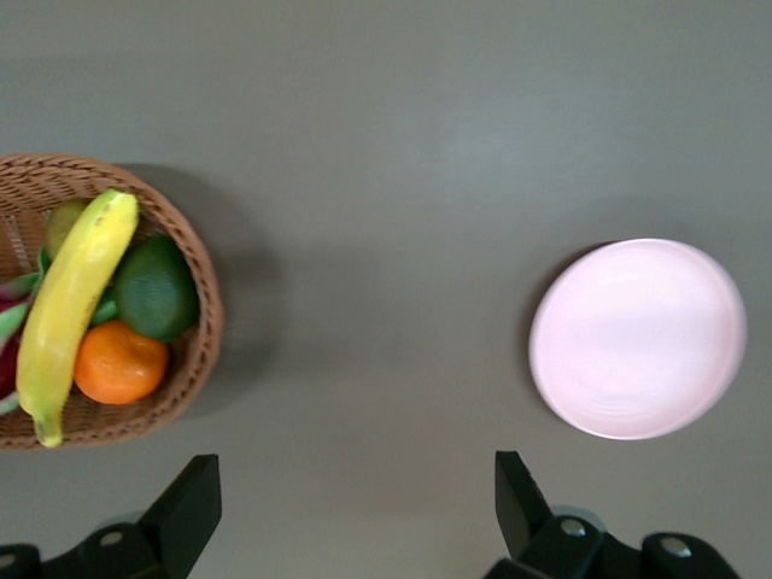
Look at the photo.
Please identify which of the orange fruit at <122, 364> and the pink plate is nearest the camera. The orange fruit
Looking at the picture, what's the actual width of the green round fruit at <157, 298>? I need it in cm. 6.3 centimetres
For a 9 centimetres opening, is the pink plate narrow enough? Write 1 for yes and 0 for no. 0
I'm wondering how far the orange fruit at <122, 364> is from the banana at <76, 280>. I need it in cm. 7.8 centimetres
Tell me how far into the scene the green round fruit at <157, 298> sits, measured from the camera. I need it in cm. 37.7 centimetres
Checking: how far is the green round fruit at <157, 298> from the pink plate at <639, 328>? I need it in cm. 44.0 centimetres
